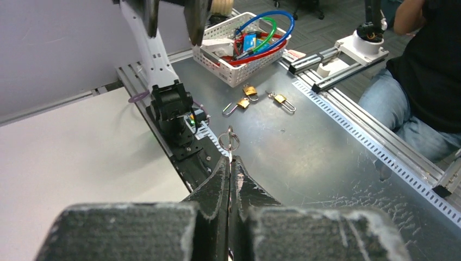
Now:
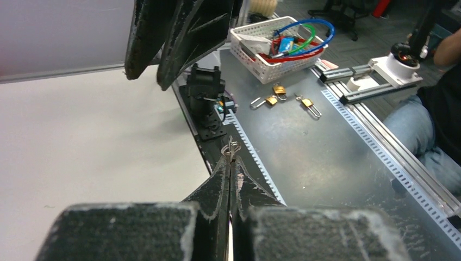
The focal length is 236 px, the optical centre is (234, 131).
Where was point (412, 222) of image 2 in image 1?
[400, 200]
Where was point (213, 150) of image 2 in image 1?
[191, 169]
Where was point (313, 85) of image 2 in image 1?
[283, 78]
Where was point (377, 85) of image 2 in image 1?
[346, 66]
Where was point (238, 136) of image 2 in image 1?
[215, 149]
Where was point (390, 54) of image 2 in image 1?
[354, 34]
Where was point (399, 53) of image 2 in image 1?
[363, 32]
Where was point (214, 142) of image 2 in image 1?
[191, 159]
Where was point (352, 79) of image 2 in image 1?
[321, 64]
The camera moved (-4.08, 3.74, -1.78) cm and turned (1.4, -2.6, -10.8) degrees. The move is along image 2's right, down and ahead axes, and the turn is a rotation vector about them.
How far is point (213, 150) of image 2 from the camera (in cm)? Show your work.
Same point in image 1: (191, 169)
Lens distortion: small
Without the rotation = (191, 169) rotated by (-1.4, 2.6, 10.8) degrees = (195, 167)
Parallax in x = 195 − 213 = -18 px
Pixels from centre = 195 − 234 = -39 px
Depth = (focal length × move right − pixels from centre × move ahead) ÷ parallax = (236 × (-4.08) − (-39) × (-1.78)) ÷ (-18) = (-962.88 − 69.42) ÷ (-18) = -1032.3 ÷ (-18) = 57.3 cm
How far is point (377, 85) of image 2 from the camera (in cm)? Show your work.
Same point in image 1: (346, 66)
Lens distortion: small
Without the rotation = (346, 66) rotated by (-1.4, 2.6, 10.8) degrees = (369, 94)
Parallax in y = 94 − 85 = 9 px, too small to triangulate
Depth ≈ 86.7 cm
